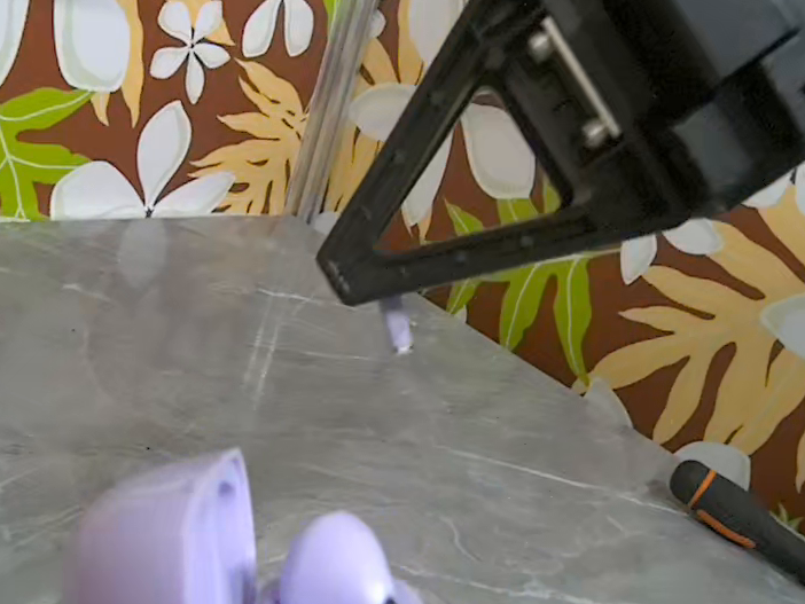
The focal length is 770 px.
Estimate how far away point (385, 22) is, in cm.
90.3
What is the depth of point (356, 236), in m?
0.187
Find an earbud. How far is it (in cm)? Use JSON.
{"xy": [331, 567], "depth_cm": 8.8}
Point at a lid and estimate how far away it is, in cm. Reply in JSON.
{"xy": [164, 558], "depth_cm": 7.5}
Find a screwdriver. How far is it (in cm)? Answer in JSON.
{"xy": [721, 506], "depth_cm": 57.2}
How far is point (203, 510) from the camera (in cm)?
8.1
